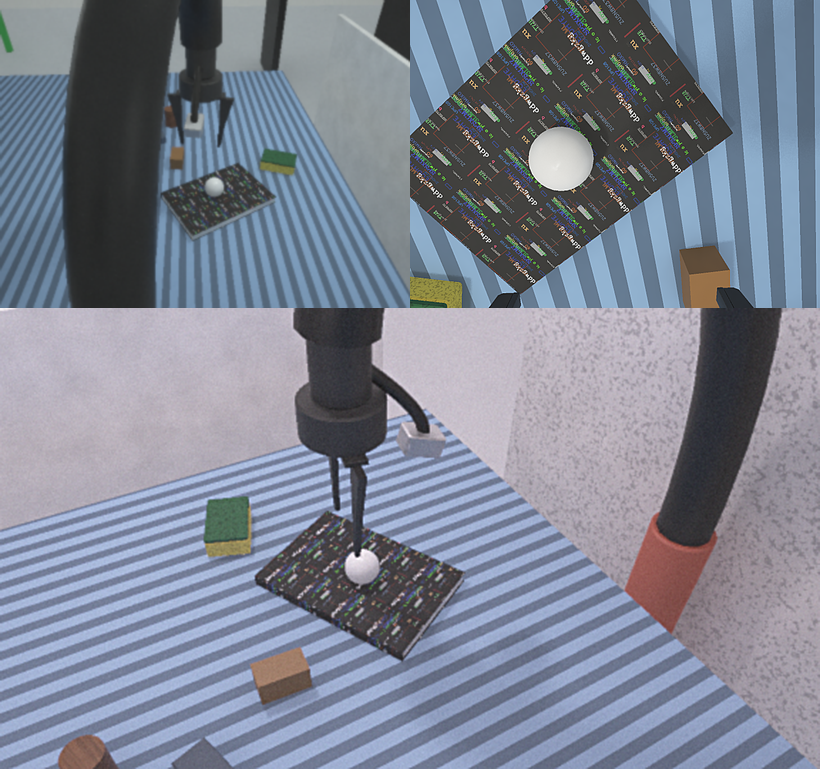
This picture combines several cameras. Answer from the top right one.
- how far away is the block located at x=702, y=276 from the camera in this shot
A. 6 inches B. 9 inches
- B
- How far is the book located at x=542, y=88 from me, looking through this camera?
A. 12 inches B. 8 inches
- B
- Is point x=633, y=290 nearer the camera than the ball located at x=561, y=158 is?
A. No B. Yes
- A
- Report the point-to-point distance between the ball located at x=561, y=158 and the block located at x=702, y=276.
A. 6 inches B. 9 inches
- A
